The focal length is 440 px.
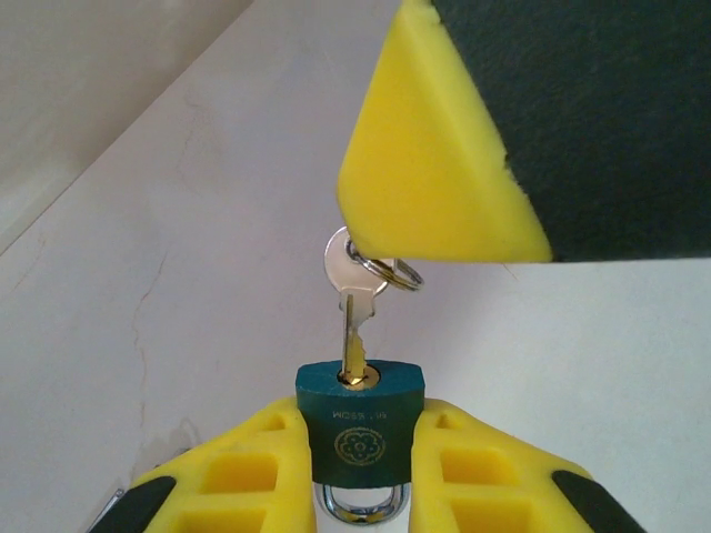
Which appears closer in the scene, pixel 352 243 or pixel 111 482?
pixel 352 243

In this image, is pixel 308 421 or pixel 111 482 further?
pixel 111 482

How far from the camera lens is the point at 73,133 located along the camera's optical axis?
49.3 cm

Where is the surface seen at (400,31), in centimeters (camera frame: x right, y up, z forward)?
(0.5, 2.7, 5.0)

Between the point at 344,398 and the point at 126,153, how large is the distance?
507 millimetres

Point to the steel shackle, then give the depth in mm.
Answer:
(358, 511), 92 mm

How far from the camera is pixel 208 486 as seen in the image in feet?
0.206

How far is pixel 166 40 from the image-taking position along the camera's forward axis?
21.44 inches

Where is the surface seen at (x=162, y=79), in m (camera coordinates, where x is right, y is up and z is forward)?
(-0.247, 0.238, 0.553)

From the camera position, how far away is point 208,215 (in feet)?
1.269

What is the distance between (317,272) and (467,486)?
0.259 m

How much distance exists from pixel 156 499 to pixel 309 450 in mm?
23

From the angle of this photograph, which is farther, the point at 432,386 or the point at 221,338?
the point at 221,338

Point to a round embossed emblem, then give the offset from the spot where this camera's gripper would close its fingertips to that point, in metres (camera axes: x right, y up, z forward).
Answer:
(359, 433), offset (-0.001, 0.003, -0.010)

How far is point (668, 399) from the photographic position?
8.10 inches

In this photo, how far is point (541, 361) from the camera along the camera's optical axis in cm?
23.3

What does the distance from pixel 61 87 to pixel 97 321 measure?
287 millimetres

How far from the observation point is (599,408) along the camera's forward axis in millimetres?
213

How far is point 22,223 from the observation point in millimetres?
476
